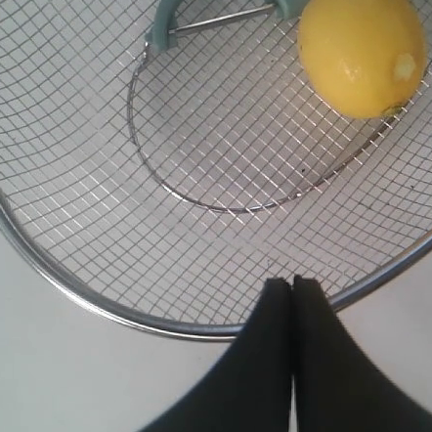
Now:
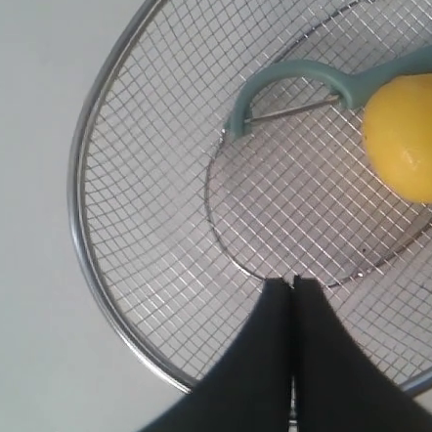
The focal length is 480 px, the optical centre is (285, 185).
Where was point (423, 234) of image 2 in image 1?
[363, 151]
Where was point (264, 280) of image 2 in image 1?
[199, 205]
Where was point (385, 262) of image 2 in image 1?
[324, 181]
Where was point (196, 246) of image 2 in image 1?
[120, 170]
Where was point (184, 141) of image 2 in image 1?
[100, 54]
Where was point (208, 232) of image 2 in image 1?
[133, 154]
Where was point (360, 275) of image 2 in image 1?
[298, 194]
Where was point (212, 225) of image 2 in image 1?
[137, 147]
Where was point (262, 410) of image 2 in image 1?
on the gripper
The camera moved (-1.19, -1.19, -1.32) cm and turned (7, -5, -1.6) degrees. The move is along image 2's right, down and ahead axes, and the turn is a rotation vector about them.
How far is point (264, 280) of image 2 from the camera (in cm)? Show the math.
In image 1: (199, 205)
Lens distortion: small
Without the rotation = (199, 205) rotated by (-7, 5, 1.6) degrees = (240, 262)
Shift in x = 240 - 264 = -24 px
Pixels from centre = 240 - 285 = -45 px
Depth = (focal length * move right - pixels from centre * move ahead) / shift = (480 * (-1.19) - (-45) * (-1.32)) / (-24) = (-571.2 - 59.4) / (-24) = -630.6 / (-24) = 26.3 cm
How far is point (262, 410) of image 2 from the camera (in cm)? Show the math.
In image 1: it moves with the camera, so can't triangulate
Depth by eye ~ 6.6 cm
